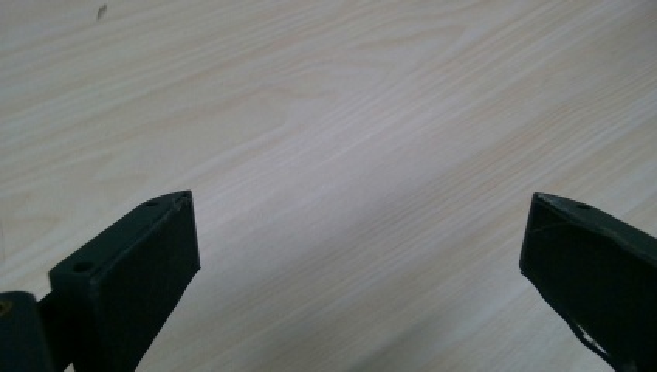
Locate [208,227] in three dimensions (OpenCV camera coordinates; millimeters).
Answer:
(-54, 18, 150)

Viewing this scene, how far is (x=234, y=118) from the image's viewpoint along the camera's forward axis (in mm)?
178

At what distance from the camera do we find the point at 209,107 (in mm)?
182

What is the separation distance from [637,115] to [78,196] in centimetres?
28.3

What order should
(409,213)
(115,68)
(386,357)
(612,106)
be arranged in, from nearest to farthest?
(386,357) → (409,213) → (612,106) → (115,68)

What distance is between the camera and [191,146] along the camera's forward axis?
0.171 m

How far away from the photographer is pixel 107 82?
0.635ft

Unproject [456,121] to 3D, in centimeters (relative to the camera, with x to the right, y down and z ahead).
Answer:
(6.6, -3.3, 17.4)

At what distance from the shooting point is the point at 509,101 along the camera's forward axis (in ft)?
0.588

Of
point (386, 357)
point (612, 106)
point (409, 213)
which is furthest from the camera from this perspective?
point (612, 106)

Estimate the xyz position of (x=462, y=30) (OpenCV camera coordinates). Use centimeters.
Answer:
(8.3, -9.7, 20.7)

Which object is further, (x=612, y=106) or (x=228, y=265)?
(x=612, y=106)

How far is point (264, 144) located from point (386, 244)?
78 mm

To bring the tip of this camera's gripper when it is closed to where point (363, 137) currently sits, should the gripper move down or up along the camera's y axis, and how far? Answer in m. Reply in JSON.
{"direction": "up", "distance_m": 0.032}

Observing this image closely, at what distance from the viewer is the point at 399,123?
0.174 metres

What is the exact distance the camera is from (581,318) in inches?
2.97

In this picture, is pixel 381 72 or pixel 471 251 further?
pixel 381 72

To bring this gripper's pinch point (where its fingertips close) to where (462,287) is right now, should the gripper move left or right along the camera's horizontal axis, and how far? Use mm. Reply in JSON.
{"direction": "right", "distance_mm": 44}

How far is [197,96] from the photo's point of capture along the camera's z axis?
0.187 meters

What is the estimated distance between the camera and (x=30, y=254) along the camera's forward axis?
14.6 cm

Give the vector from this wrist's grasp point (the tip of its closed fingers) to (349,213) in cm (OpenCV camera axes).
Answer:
(0.0, 0.5, 3.8)

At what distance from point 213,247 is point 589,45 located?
238 mm

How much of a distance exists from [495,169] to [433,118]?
0.040 meters

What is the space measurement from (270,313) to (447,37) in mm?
184

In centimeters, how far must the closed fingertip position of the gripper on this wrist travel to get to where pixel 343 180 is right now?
4.6

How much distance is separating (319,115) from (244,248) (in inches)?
3.11

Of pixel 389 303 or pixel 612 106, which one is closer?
pixel 389 303
